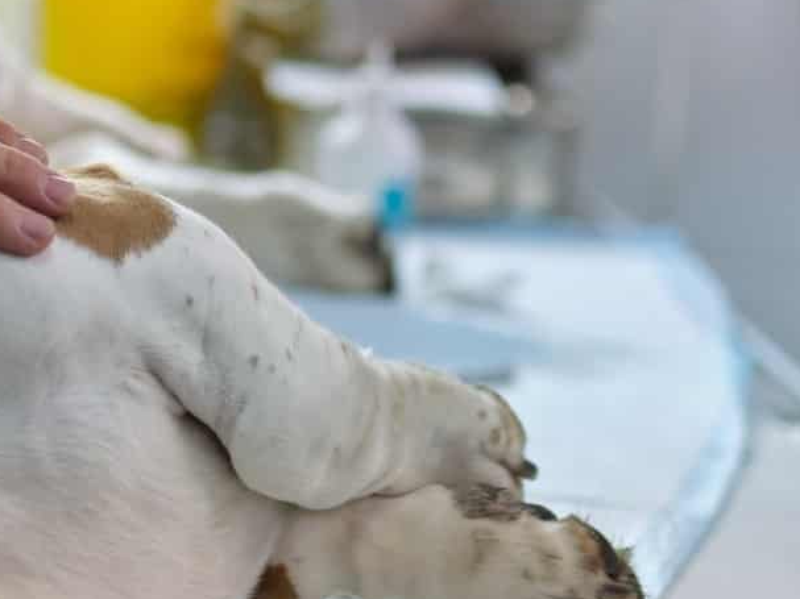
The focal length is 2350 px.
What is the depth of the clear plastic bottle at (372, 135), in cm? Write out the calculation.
Opposite edges: (379, 43), (381, 223)
Real size: about 17.9 cm
Apparent size = sqrt((381 - 379)^2 + (223 - 43)^2) = 180 px
Distance from the camera = focal length * real size / apparent size = 2350 * 17.9 / 180 = 233.7 cm
